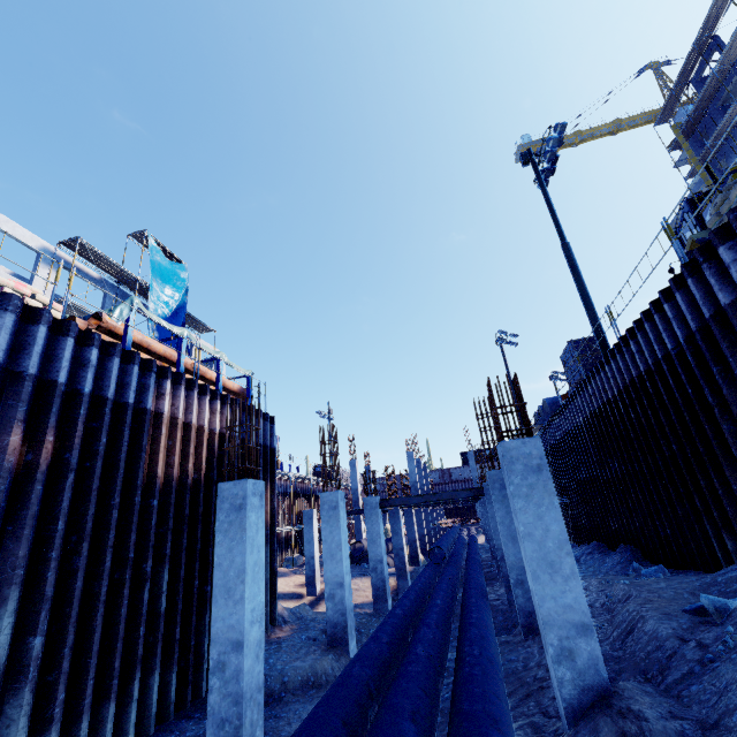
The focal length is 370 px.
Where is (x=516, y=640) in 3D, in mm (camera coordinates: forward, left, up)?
(10031, -4028, -7414)

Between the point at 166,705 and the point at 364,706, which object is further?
the point at 166,705

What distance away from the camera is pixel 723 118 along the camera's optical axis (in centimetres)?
3162

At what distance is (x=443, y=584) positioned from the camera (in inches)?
412

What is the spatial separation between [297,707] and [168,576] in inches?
151

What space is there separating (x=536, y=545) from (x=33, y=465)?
7.90m

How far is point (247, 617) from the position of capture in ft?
19.3

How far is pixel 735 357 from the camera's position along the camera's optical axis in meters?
6.64

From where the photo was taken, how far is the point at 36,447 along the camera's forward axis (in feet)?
20.0

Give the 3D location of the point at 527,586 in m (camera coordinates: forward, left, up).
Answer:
(9.16, -3.96, -5.42)

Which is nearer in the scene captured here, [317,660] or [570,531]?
[317,660]

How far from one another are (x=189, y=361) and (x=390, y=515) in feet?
44.8

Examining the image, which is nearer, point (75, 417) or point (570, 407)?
point (75, 417)

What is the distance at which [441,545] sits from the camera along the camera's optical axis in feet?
50.7

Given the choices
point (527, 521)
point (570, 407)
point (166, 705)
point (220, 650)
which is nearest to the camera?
point (527, 521)

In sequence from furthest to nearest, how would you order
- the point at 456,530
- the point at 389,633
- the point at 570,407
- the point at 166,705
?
the point at 456,530 > the point at 570,407 > the point at 166,705 > the point at 389,633

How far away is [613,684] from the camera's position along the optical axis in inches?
215

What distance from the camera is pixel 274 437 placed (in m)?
14.0

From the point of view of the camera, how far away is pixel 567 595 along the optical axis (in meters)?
4.91

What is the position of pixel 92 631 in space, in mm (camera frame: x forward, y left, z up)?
(6367, 4765, -4547)

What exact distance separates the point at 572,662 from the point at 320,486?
35.6 m

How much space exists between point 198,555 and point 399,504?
8610mm

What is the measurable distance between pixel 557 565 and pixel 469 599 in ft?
14.0
